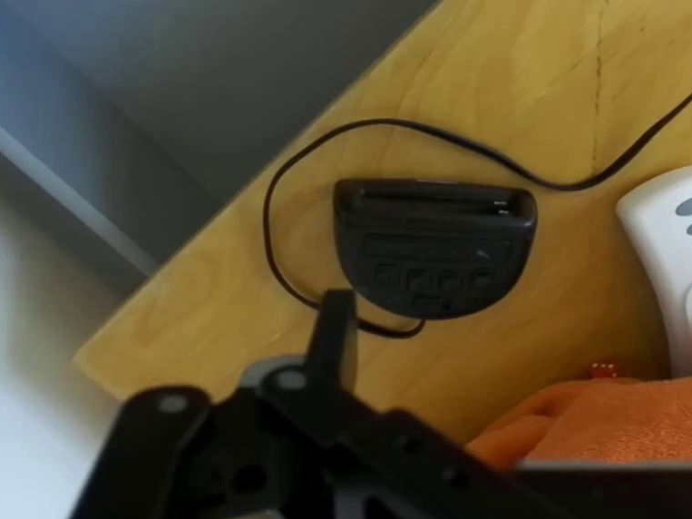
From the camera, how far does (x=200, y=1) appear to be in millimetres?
526

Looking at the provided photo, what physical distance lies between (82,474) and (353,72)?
1.142 ft

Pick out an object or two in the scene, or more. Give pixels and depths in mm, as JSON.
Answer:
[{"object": "white remote-like gadget", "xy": [689, 231], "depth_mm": 310}, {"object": "alarm clock", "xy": [435, 243], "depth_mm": 309}]

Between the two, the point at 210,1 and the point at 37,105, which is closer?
the point at 37,105

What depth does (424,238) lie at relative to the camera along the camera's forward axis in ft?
1.01

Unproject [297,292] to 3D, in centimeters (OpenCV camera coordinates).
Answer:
(-2.5, 1.8, 35.9)

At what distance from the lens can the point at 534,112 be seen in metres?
0.32

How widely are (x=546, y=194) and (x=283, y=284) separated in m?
0.15

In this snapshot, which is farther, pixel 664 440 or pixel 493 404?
pixel 493 404

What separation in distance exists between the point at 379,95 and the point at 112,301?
0.31 meters

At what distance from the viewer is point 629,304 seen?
361 mm

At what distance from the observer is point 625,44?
311mm

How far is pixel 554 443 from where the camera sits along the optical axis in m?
0.30

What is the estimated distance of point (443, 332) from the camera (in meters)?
0.37

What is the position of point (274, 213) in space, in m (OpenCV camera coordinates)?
(-0.036, -0.024, 0.346)

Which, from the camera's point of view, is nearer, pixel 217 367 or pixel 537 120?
pixel 537 120

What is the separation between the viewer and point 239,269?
35.8cm

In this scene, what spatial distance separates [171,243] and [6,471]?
16.5 cm
